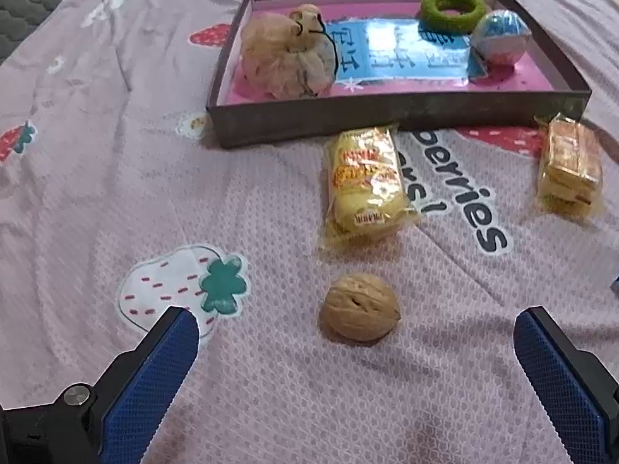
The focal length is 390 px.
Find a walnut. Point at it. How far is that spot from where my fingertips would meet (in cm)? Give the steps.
Where the fingertips would meet: pixel (359, 301), depth ≈ 13.1 cm
Walnut: pixel (360, 308), depth ≈ 17.2 cm
Ahead = object depth − fingertip depth = 17.2 − 13.1 = 4.1 cm
Right of the fingertips ≈ 0.1 cm
Down from the fingertips ≈ 1.5 cm
Total distance = √(ahead² + right² + down²) = √(4.1² + 0.1² + 1.5²) = 4.4 cm
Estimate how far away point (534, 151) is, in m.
0.271
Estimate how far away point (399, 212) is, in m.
0.202
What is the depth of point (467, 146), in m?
0.274
